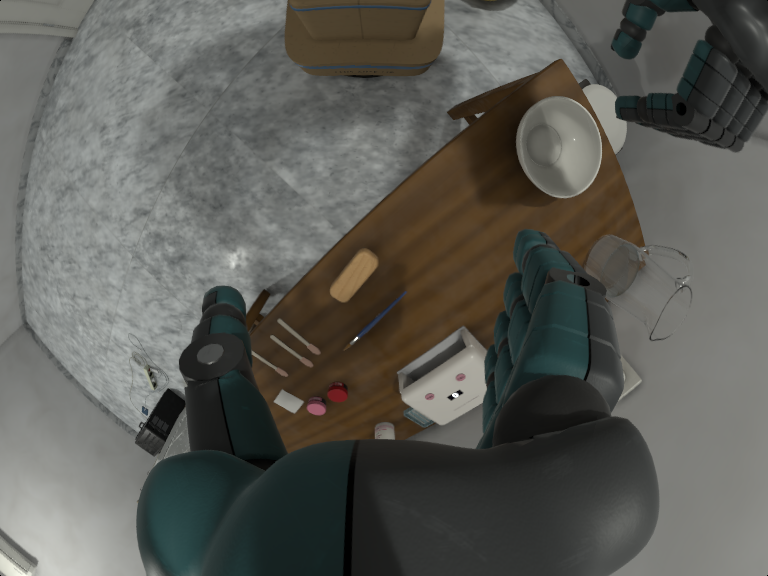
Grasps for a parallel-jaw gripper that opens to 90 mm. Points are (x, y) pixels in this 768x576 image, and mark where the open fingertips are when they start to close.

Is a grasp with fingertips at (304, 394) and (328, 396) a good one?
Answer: No

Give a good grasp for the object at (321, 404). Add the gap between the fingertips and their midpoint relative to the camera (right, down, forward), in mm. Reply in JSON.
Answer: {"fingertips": [[304, 399], [330, 405]], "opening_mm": 61, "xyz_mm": [-154, 264, 618]}

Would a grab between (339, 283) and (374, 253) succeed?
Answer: No

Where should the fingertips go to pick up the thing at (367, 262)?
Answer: [[339, 261], [368, 281]]

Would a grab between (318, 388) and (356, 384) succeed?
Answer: Yes

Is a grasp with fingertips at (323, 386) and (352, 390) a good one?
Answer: Yes

